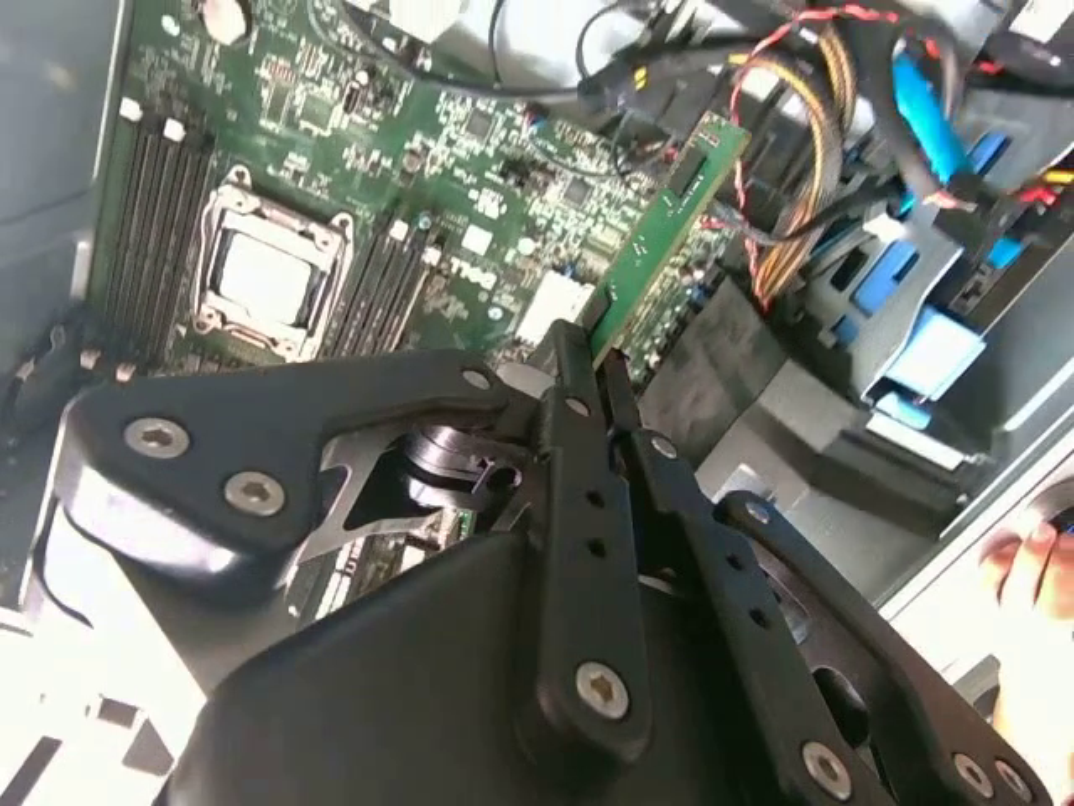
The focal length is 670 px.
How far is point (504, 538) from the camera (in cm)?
9.0
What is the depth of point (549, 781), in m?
0.062
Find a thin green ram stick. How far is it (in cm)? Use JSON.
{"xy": [714, 146], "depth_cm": 14.9}
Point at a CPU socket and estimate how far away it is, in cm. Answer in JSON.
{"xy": [274, 267], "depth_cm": 35.7}
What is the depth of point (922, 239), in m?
0.250
